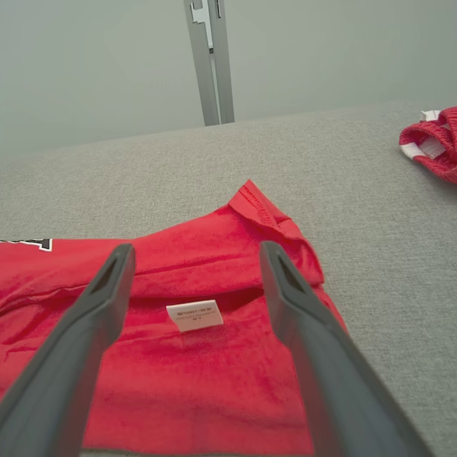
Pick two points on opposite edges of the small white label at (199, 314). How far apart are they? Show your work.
Real span ≈ 2.6 cm
Edges: (171, 320), (219, 310)
Span in pixels = √((219 − 171)² + (320 − 310)²) = 49 px
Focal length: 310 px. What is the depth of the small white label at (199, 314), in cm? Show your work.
Depth = focal length × real span ÷ span in pixels = 310 × 2.6 ÷ 49 = 16.4 cm
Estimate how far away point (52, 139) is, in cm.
83.5
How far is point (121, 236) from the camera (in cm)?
28.2
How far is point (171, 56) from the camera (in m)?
0.679
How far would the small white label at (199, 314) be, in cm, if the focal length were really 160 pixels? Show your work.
Depth = focal length × real span ÷ span in pixels = 160 × 2.6 ÷ 49 = 8.5 cm
